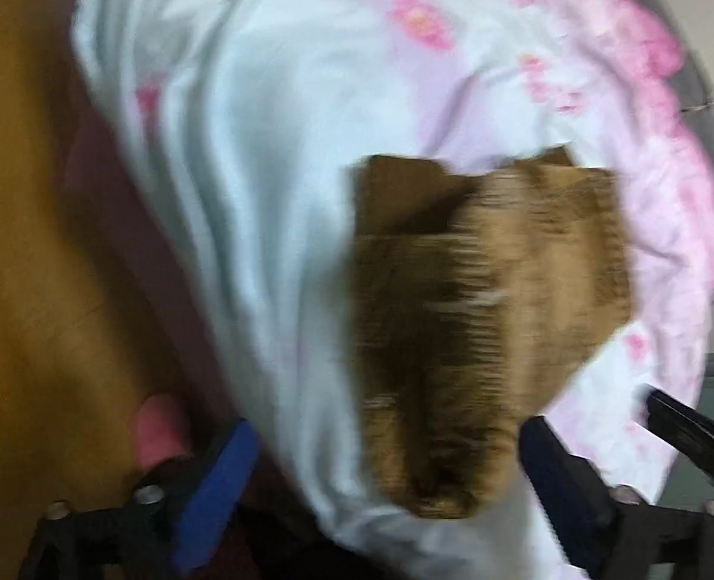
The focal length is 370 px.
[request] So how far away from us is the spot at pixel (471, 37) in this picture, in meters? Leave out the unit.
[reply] 0.323
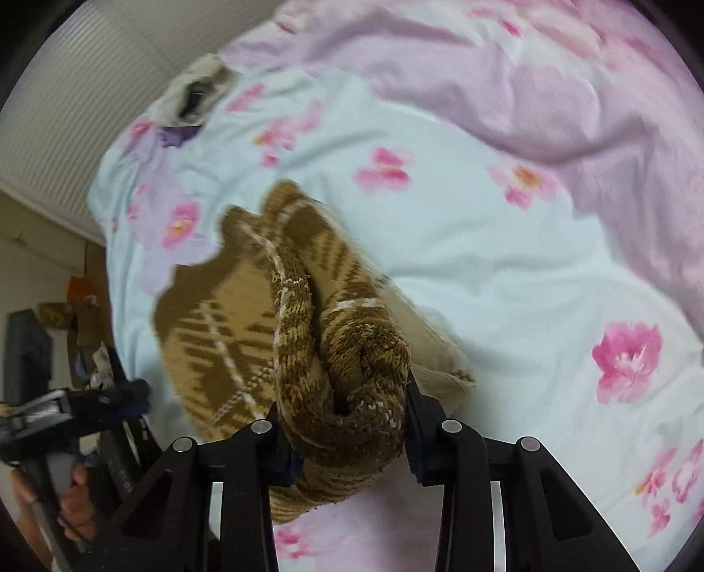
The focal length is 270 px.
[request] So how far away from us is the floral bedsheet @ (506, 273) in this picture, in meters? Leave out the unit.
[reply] 0.169
